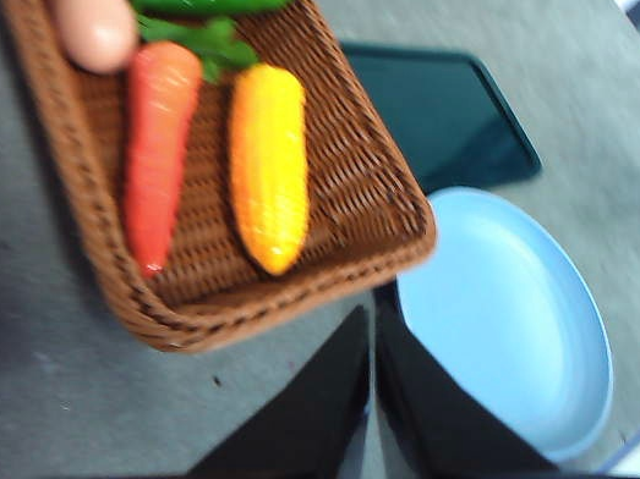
Question: For the quickest grab of the carrot, should the gripper parked at the right or left edge of the picture be used?
Answer: left

Question: Wiping the photo from its right edge toward its left edge, which gets reached sooner, the pinkish round fruit at [96, 25] or the orange-yellow corn?
Answer: the orange-yellow corn

Question: Is it true that the carrot is anywhere but the right half of the image?
Answer: yes

Question: If this picture were projected onto a screen, which side would the pinkish round fruit at [96, 25] be on for the audience in front: left or right?
Answer: left

